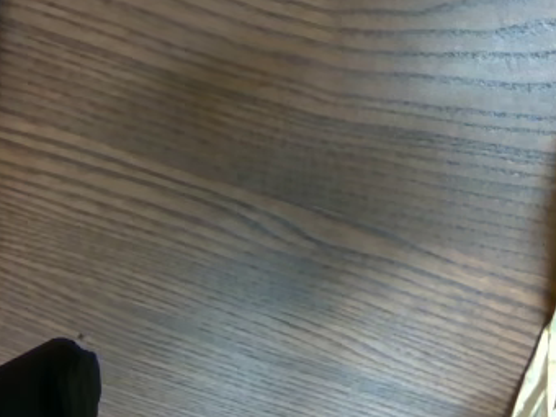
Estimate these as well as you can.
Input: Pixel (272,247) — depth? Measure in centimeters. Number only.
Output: 24.3
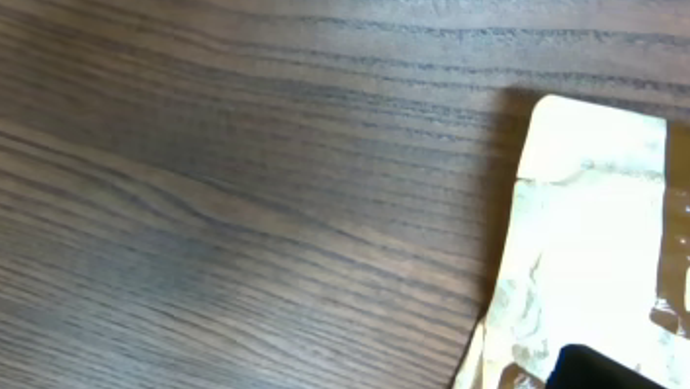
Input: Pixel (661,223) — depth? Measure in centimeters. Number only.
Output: 21.3
